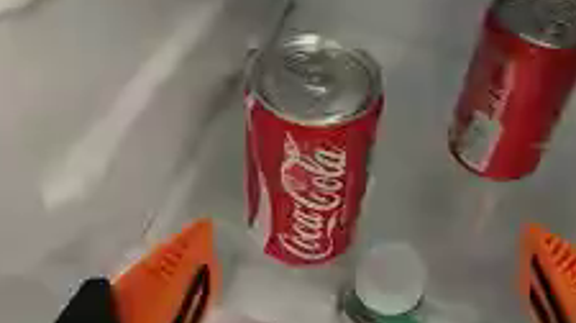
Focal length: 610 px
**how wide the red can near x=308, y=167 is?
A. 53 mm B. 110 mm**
A. 53 mm

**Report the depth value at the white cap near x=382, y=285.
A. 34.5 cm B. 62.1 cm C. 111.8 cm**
A. 34.5 cm

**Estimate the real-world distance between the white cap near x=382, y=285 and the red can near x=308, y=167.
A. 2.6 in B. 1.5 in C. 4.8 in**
C. 4.8 in

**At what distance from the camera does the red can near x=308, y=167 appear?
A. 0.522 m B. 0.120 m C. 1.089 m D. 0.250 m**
D. 0.250 m

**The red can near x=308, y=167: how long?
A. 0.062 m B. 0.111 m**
B. 0.111 m

